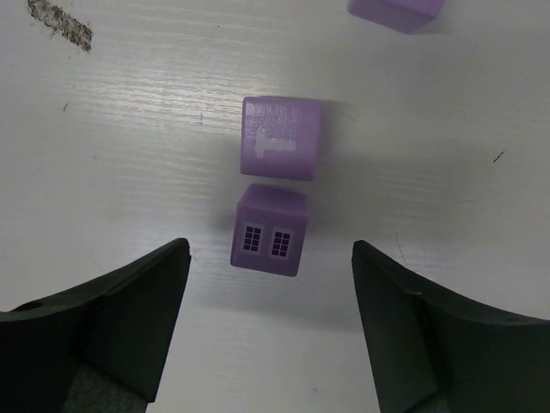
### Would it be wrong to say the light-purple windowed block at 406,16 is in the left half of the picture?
yes

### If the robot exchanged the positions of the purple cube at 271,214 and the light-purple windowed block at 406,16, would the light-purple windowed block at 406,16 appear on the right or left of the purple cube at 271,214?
left

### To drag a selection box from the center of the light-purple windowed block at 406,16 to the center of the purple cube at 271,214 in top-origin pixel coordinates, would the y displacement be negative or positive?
positive

